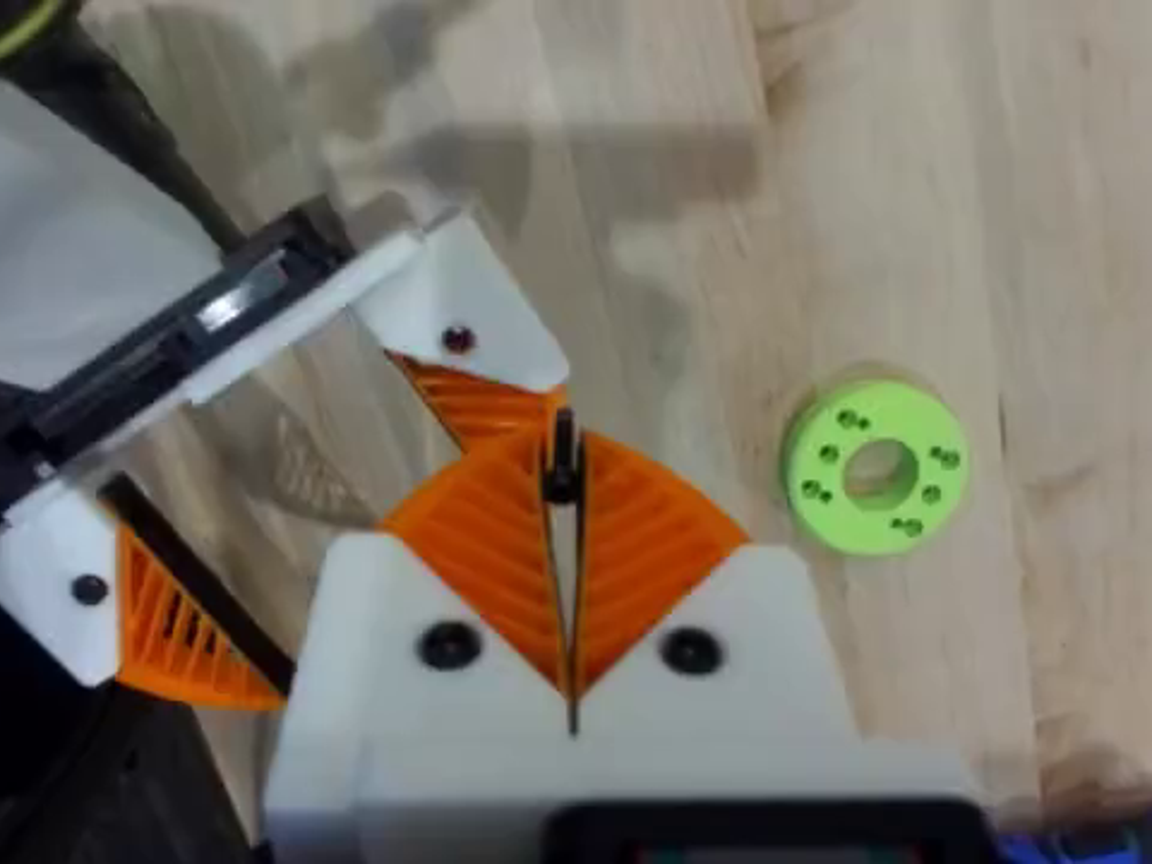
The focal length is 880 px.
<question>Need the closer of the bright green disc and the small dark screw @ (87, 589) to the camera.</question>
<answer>The small dark screw</answer>
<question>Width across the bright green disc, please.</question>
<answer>About 9.2 cm</answer>
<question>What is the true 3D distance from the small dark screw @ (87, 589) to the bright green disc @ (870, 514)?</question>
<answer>About 34.3 cm</answer>
